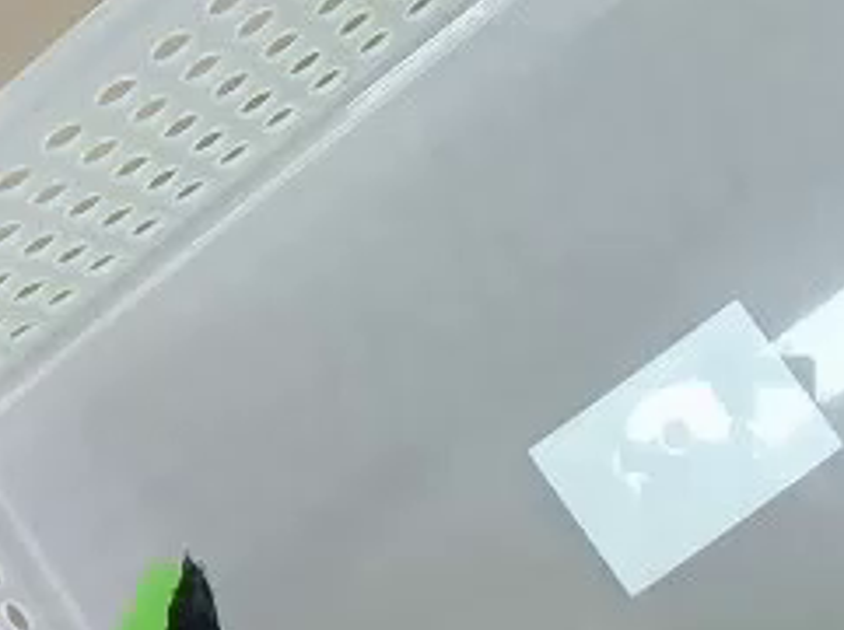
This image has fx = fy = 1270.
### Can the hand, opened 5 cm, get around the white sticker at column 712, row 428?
Yep.

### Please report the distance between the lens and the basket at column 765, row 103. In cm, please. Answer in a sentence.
In camera coordinates, the basket at column 765, row 103 has a depth of 24.6 cm.

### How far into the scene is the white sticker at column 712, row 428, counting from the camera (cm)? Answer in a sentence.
In camera coordinates, the white sticker at column 712, row 428 has a depth of 23.9 cm.

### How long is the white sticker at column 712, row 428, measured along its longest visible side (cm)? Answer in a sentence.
The longest visible dimension of the white sticker at column 712, row 428 is 5.1 cm.

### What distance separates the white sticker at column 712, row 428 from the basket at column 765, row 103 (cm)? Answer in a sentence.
The distance separating the white sticker at column 712, row 428 and the basket at column 765, row 103 is roughly 6.4 cm.

